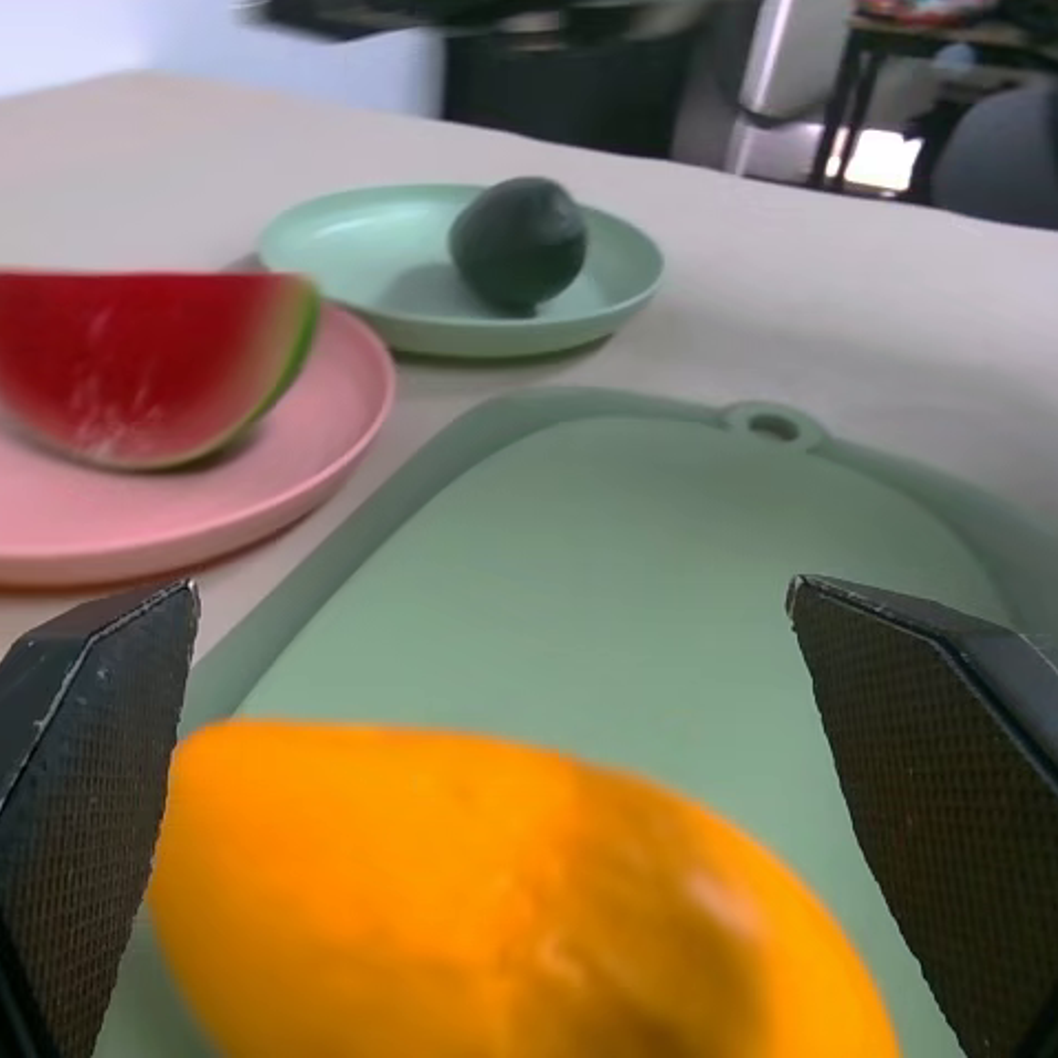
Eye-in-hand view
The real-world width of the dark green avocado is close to 6 cm.
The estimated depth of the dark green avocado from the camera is 38 cm.
